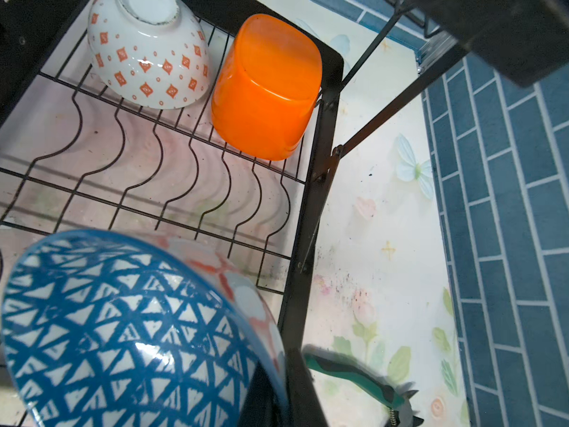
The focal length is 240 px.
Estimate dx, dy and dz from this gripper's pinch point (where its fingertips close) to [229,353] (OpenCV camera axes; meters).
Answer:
(-0.024, 0.012, 0.025)

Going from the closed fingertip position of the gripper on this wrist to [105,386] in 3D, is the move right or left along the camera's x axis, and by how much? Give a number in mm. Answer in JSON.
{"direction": "left", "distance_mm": 84}

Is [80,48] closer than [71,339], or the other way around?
[71,339]

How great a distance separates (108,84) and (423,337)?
0.468m

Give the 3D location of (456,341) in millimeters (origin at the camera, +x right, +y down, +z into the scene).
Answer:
(255, 178, 359)

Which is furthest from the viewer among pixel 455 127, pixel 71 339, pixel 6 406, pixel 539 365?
pixel 455 127

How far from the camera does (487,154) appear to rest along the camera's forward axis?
1.384 ft

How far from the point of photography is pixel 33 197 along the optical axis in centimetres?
20.7

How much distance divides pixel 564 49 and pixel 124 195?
28.8cm

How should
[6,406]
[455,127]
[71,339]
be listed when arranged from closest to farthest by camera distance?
[71,339] < [6,406] < [455,127]

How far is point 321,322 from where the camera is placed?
0.935 ft

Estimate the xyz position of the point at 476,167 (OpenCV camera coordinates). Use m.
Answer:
(0.337, -0.075, 0.437)

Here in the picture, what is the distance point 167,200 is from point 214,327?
0.549 feet

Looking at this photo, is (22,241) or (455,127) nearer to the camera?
(22,241)

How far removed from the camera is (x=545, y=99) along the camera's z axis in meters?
0.362

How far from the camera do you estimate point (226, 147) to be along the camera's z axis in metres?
0.287

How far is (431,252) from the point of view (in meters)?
0.386

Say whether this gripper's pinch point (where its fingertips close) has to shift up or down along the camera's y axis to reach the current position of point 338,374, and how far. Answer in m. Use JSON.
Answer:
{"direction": "down", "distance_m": 0.113}

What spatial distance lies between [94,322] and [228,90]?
196 mm

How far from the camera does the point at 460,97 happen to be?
0.482m

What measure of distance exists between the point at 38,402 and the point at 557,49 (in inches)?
8.73

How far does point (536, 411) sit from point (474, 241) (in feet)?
0.742

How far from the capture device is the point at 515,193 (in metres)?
0.378

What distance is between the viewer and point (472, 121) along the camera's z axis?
45.4 centimetres

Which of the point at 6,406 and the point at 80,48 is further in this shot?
the point at 80,48

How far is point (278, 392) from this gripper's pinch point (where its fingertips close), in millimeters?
29

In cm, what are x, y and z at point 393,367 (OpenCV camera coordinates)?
(14.0, 18.6, 30.7)
